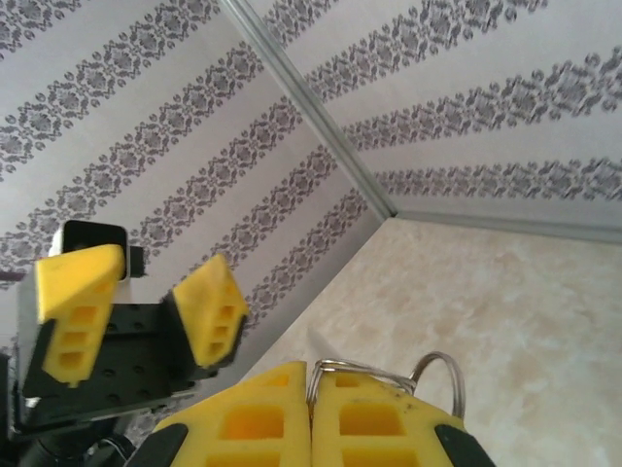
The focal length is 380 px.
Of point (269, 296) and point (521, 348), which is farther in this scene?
point (269, 296)

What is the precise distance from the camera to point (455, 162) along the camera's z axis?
0.671m

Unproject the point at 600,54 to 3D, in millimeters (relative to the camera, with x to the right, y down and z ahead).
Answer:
(295, -186, 386)

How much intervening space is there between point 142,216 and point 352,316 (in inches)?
17.75

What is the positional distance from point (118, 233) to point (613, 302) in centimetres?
51.9

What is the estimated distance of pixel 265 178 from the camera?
841 millimetres

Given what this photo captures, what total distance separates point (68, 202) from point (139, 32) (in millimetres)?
340

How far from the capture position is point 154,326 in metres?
0.245

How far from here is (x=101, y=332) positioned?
0.170 m

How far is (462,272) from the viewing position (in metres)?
0.630

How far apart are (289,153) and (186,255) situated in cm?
31.4

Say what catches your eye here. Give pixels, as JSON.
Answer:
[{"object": "keyring", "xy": [433, 355]}]

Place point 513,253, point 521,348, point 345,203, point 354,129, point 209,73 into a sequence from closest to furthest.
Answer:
point 521,348 < point 513,253 < point 209,73 < point 354,129 < point 345,203

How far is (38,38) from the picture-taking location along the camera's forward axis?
0.639 meters

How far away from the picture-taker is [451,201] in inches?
30.03

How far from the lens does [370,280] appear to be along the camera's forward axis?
30.74 inches

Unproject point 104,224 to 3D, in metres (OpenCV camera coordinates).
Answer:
(-0.144, -0.009, 0.265)

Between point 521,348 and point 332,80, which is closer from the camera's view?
point 521,348
